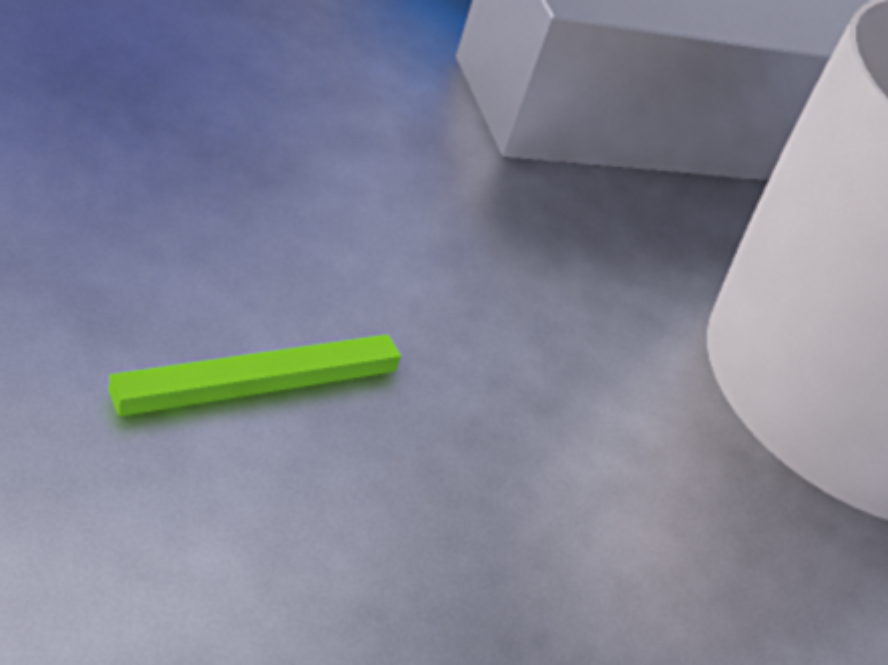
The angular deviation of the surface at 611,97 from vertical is 0 degrees.
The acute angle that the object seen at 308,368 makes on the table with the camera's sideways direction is 27 degrees.
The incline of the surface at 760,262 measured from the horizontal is 86 degrees.
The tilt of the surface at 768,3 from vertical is 90 degrees.
